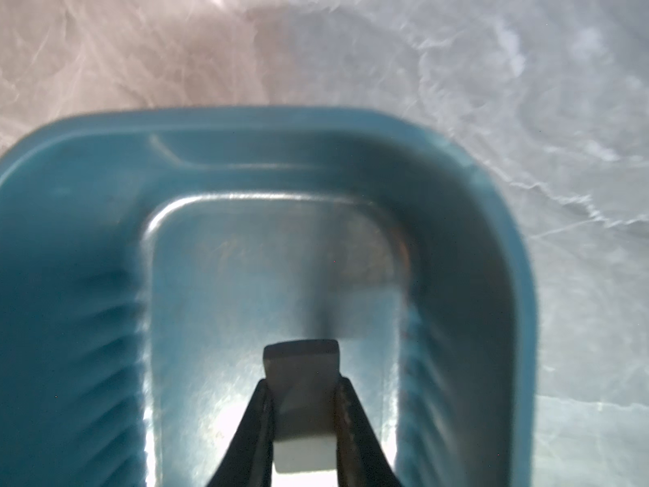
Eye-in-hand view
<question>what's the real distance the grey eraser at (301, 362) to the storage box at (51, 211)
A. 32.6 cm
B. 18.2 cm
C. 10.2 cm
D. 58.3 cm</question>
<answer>C</answer>
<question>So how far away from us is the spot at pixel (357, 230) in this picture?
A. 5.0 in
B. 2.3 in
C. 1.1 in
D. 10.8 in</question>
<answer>A</answer>
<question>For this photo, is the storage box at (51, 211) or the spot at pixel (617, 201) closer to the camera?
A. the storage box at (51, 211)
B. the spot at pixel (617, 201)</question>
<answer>A</answer>
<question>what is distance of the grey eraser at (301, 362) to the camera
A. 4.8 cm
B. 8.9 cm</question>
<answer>B</answer>
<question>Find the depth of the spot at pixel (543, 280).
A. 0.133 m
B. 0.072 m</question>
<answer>A</answer>
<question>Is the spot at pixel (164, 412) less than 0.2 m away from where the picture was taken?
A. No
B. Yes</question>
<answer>B</answer>
